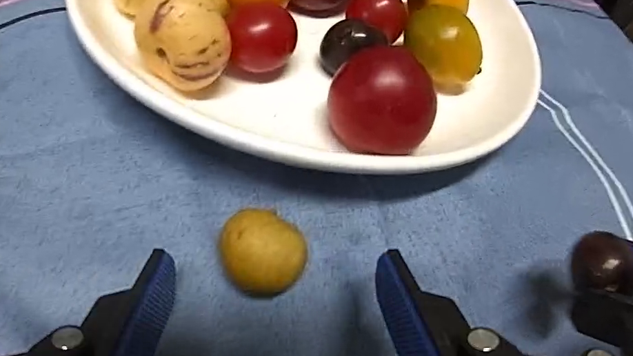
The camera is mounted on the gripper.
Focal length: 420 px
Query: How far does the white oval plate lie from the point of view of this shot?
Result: 16.0 centimeters
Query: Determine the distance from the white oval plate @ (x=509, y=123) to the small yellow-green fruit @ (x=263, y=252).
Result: 11.7 centimeters
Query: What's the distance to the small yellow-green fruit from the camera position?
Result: 12.5 centimeters
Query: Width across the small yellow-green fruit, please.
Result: 2.8 centimeters
